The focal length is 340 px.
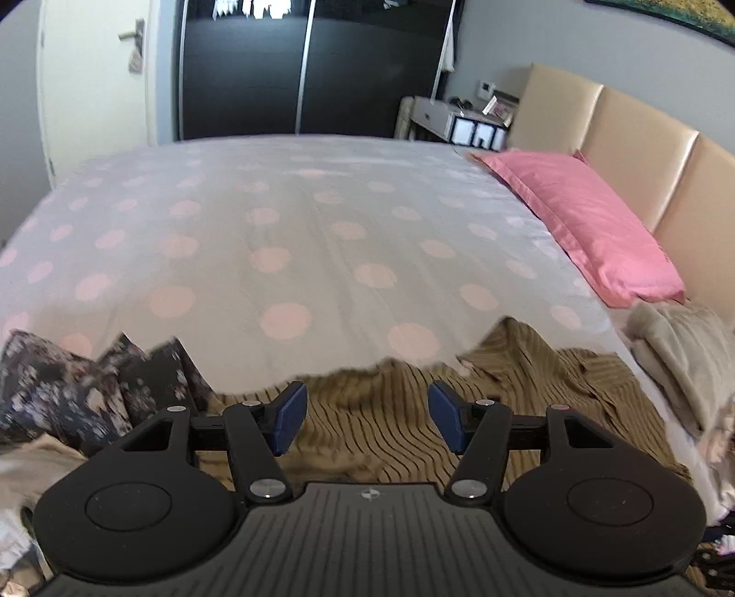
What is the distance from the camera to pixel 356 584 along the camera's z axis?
0.039 m

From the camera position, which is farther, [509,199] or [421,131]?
[421,131]

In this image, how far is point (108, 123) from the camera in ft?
4.173

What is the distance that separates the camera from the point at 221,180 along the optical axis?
768mm

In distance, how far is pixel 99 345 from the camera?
14.20 inches

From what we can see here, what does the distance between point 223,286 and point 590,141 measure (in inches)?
56.54

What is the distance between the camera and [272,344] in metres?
0.424

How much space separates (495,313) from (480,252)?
19.2cm

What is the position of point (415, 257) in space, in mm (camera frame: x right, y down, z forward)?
(85, -90, 634)

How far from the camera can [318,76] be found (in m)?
1.691

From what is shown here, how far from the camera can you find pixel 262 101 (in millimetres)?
1694

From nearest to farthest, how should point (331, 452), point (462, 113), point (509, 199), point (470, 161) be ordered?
point (331, 452)
point (509, 199)
point (470, 161)
point (462, 113)

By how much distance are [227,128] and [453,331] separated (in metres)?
1.902

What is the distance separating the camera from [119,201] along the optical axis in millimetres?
641

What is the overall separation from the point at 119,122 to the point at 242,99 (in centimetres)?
74.3

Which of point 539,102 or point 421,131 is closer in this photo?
point 539,102

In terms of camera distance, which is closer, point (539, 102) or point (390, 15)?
point (539, 102)

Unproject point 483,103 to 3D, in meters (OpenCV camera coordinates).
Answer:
(0.669, -1.191, 1.695)

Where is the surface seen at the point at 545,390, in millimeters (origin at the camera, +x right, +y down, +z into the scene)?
(227, 109, 393)

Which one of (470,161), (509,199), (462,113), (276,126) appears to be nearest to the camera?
(509,199)

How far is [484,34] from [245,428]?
227.9 centimetres

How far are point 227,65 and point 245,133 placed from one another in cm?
45.5

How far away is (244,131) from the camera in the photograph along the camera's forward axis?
5.812 ft
